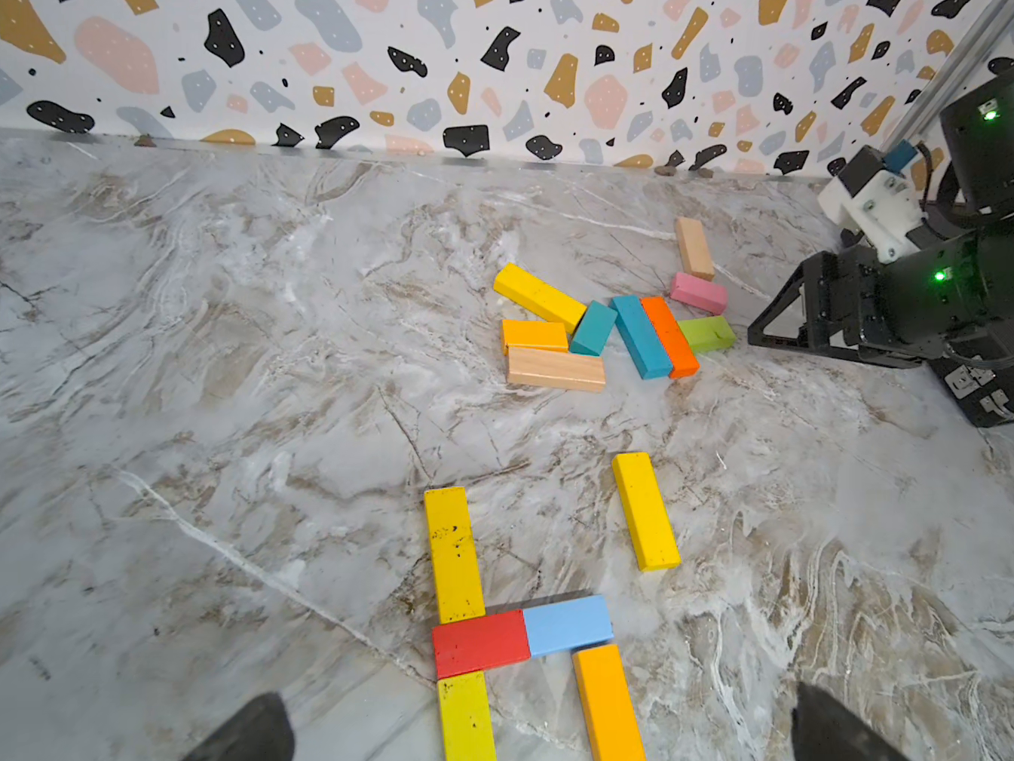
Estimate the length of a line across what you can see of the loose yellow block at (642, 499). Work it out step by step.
Actual size ≈ 9.1 cm
Edge pixels: (629, 453), (662, 570)
Size in pixels = sqrt((662 - 629)^2 + (570 - 453)^2) = 122 px
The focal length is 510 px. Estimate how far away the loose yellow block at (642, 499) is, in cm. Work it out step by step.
Depth = focal length * actual size / size in pixels = 510 * 9.1 / 122 = 38.0 cm
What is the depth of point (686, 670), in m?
0.362
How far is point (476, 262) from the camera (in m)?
0.517
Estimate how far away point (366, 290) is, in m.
0.466
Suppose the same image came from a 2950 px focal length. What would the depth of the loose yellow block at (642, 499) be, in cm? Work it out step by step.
Depth = focal length * actual size / size in pixels = 2950 * 9.1 / 122 = 220.0 cm
